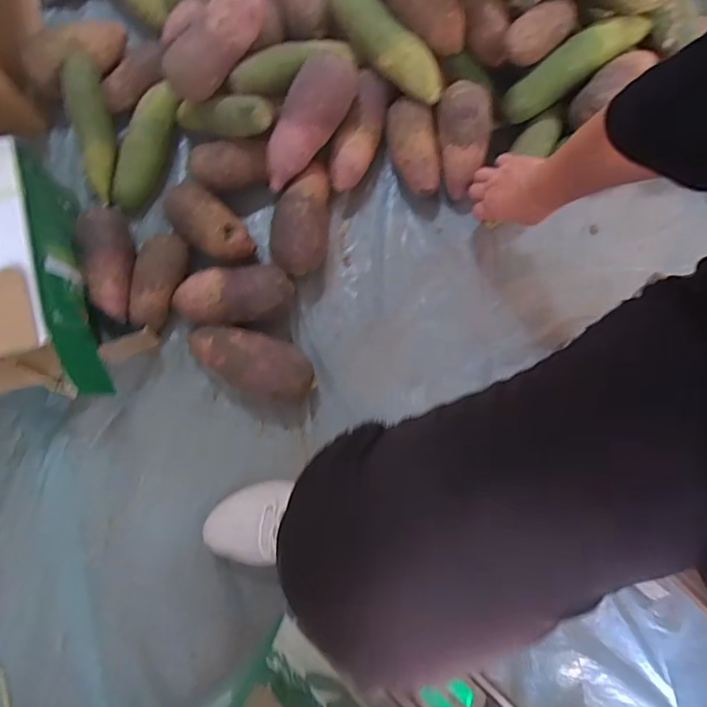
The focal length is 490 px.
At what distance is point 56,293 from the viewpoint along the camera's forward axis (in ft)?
1.905

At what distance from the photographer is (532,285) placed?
0.703 metres

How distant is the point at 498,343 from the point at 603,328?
0.973ft

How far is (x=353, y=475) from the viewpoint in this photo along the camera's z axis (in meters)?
0.281

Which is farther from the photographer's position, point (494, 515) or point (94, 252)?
point (94, 252)

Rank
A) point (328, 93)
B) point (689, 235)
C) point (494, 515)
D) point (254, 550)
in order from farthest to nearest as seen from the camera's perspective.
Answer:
point (689, 235) > point (328, 93) > point (254, 550) > point (494, 515)

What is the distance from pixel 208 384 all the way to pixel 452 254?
39.3 centimetres

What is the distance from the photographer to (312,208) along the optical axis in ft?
2.113

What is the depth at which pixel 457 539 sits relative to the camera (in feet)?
0.838

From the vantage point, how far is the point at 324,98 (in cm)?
63.0

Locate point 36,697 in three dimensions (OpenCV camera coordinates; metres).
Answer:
(-0.375, 0.407, 0.575)

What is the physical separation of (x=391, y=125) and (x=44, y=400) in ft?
2.026

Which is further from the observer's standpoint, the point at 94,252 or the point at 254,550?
the point at 94,252

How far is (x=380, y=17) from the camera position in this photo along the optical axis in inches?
25.35

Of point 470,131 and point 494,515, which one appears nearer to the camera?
point 494,515

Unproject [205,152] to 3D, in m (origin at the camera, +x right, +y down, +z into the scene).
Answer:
(-0.201, -0.273, 0.661)

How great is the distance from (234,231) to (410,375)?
0.306m

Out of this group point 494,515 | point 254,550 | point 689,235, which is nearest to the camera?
point 494,515

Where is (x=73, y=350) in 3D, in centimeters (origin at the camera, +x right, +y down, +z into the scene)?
(-32.3, -0.3, 56.1)

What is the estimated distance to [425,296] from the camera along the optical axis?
0.697 m

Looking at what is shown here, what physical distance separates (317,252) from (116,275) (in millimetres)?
266

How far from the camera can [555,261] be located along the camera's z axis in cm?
71.6

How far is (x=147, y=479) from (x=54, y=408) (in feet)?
0.548
